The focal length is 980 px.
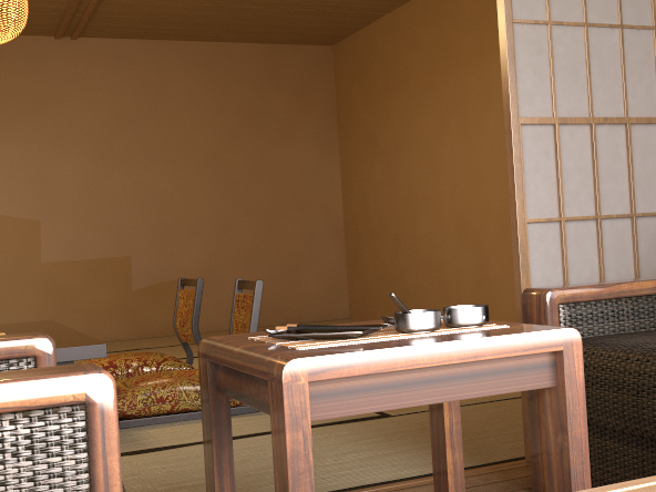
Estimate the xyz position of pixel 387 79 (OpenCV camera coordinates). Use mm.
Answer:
(481, -1350, 7934)

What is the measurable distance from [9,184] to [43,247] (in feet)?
1.84

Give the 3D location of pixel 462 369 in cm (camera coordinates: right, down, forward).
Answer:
(22, 20, 161)

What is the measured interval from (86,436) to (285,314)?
24.8 feet

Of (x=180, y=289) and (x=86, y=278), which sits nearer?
(x=180, y=289)

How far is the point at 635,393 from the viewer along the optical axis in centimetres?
200

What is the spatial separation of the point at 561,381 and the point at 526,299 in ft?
2.61

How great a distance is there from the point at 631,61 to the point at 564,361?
110 inches

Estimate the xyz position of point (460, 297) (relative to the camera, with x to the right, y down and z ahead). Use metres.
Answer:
(0.95, 0.37, 6.97)

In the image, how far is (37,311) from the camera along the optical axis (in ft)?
26.5

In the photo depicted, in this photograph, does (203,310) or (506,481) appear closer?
(506,481)

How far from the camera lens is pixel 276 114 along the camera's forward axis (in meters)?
8.81

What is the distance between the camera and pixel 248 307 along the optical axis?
434cm

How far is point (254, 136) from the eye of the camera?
874 cm

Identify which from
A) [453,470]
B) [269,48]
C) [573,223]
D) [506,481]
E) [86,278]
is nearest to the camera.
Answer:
[453,470]

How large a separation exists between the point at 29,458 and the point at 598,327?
1.58 m

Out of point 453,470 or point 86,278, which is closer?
point 453,470

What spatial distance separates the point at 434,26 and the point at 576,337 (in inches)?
226

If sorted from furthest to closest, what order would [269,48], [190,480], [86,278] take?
[269,48]
[86,278]
[190,480]

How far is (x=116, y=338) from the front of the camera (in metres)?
8.29

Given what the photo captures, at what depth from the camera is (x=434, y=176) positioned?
7.24 m

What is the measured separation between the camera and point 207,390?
1917 millimetres

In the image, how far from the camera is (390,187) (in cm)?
799
